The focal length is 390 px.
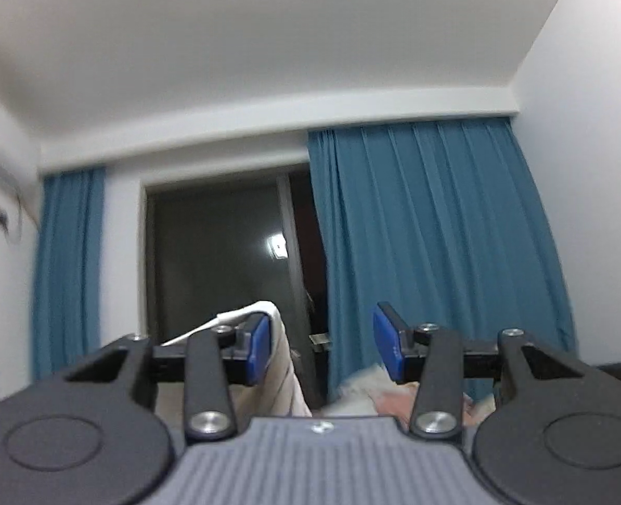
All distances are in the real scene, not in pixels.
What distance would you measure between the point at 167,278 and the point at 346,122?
53.49 inches

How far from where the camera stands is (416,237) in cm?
200.8

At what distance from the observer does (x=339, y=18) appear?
154.8 centimetres

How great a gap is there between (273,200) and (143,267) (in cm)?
86.7

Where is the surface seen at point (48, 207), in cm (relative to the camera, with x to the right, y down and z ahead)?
(-165.0, -24.4, 200.6)

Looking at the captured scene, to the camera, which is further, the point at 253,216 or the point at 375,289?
the point at 253,216

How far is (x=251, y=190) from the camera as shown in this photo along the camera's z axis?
2.29 metres

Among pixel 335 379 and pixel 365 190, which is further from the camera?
pixel 365 190

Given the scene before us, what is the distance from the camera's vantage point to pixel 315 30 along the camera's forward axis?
5.290 feet

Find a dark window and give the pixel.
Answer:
(224, 282)

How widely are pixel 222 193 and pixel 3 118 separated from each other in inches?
55.35

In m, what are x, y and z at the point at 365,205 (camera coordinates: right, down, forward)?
(0.299, -0.251, 2.060)

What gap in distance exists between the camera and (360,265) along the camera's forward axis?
1972 mm

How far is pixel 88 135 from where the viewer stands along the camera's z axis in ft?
6.63

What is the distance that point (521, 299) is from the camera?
190.6 centimetres

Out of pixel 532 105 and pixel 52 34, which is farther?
pixel 532 105

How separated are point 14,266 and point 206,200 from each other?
1.26 m

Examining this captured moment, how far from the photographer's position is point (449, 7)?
4.874 ft
